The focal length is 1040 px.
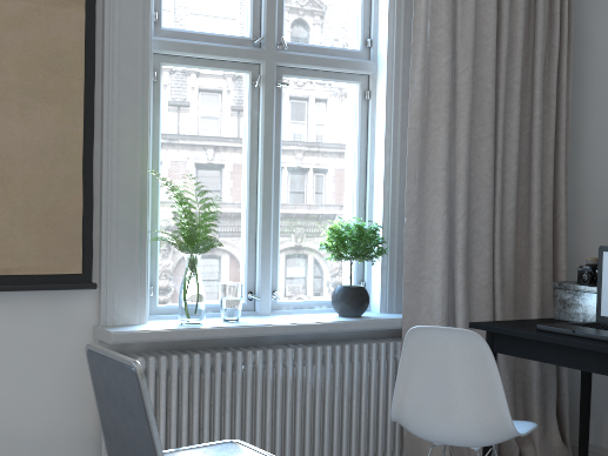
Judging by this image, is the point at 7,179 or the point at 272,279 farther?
the point at 272,279

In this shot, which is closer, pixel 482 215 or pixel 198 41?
pixel 198 41

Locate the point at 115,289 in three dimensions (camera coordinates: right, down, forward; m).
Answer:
(-0.67, 0.22, 3.75)

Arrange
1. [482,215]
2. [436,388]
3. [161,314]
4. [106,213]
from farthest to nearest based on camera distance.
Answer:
[482,215] > [161,314] > [106,213] > [436,388]

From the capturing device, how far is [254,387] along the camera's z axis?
13.0 feet

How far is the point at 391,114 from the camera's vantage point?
435cm

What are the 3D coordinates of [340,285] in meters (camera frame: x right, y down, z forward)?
(0.15, 0.23, 4.24)

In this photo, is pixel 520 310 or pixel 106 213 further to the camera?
pixel 520 310

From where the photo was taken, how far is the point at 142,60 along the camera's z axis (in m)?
3.77

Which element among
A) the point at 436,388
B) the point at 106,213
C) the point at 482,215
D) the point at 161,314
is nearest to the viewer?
the point at 436,388

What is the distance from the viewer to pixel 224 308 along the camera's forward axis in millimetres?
3918

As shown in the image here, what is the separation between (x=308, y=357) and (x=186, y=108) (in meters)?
1.07

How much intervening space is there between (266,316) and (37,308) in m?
0.93

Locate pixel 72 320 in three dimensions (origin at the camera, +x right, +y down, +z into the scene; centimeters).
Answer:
(-82, 33, 369)

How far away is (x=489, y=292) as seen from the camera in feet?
14.1

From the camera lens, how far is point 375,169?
4.40 m

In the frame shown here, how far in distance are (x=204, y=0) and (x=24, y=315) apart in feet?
4.53

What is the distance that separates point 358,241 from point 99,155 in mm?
1065

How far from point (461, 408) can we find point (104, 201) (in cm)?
144

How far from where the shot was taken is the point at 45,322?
3.65 meters

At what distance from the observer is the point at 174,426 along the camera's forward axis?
3.75m

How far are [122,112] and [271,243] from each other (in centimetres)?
82

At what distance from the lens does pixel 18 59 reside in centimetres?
353
